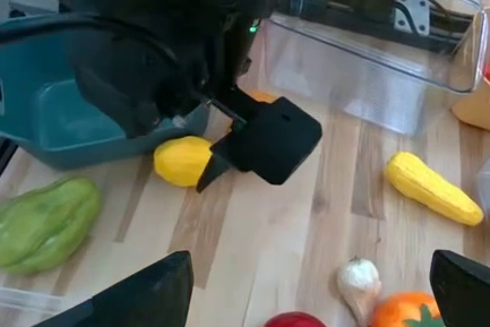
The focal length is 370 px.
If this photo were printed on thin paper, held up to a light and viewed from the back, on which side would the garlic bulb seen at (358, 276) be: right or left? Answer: Left
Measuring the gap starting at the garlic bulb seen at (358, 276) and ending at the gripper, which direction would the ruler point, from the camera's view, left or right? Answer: Left
